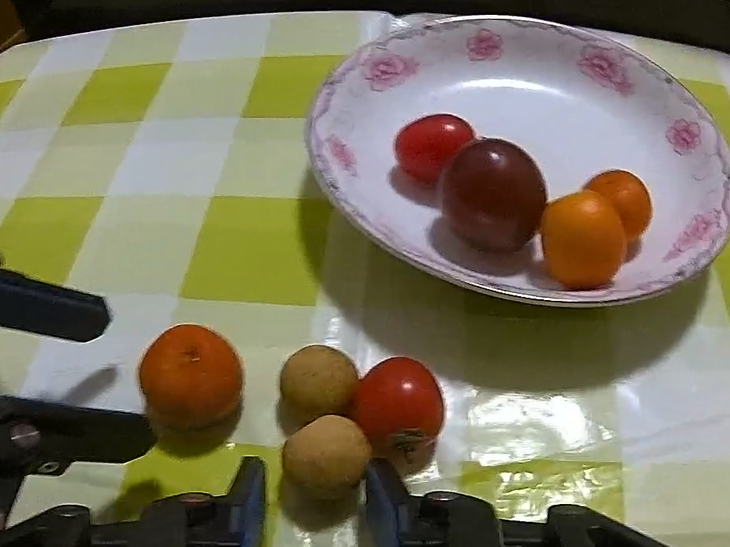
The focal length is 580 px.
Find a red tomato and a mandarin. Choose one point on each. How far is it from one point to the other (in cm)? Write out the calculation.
Red tomato: at (398, 408), depth ≈ 16.9 cm
Mandarin: at (189, 375), depth ≈ 17.8 cm
Offset across the image ≈ 6.5 cm
Depth offset = 17.8 - 16.9 = 0.9 cm
Distance = √(offset across the image² + depth offset²) = √(6.5² + 0.9²) = 6.6 cm
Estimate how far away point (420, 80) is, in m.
0.266
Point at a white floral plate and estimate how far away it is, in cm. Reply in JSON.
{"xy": [551, 46], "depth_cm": 25.7}
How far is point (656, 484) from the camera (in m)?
0.165
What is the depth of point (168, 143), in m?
0.277
